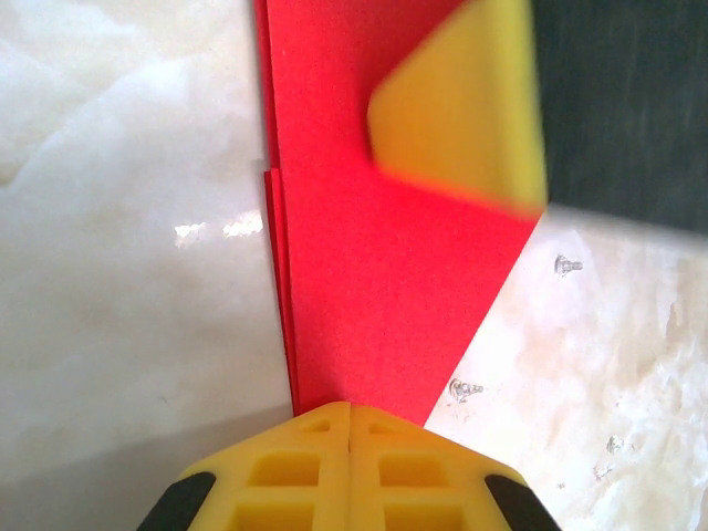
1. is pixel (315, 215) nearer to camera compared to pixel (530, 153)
no
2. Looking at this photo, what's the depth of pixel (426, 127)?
It's 3.0 inches away.
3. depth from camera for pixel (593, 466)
It's about 5.8 inches away.
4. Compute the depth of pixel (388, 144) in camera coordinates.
Looks like 3.4 inches.
